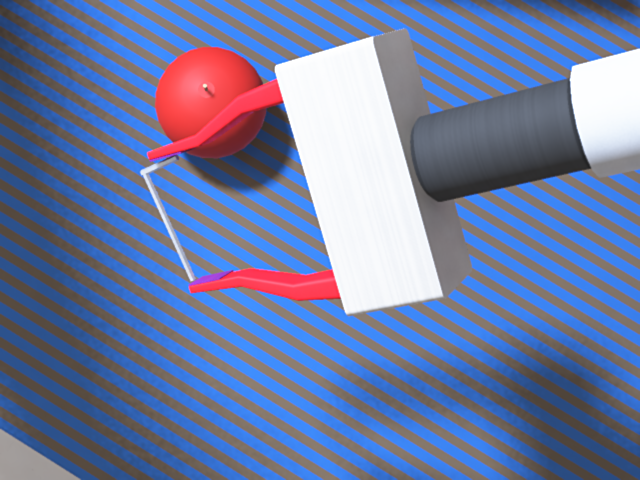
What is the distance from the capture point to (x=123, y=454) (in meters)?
0.786

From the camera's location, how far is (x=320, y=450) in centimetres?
78.7

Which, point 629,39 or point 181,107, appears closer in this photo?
point 181,107

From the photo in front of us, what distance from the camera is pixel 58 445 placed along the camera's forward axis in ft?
2.580

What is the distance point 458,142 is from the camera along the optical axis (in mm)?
492

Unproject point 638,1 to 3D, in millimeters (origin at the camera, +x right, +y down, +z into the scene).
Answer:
(234, -175, 829)

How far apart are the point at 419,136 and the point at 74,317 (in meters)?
0.381

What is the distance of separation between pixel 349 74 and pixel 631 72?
12.0cm

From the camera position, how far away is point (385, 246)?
0.511 m

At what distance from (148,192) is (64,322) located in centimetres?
10.9

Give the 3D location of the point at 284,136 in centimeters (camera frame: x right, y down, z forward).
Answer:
(-2.6, -7.5, 81.5)

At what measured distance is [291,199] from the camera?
809 mm

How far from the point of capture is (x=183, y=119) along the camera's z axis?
0.751 meters

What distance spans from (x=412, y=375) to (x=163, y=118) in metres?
0.248

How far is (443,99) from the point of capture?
2.687ft

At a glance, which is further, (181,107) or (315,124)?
(181,107)

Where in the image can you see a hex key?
(162,211)

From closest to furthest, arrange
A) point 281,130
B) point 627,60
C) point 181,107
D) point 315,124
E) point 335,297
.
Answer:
point 627,60 < point 315,124 < point 335,297 < point 181,107 < point 281,130
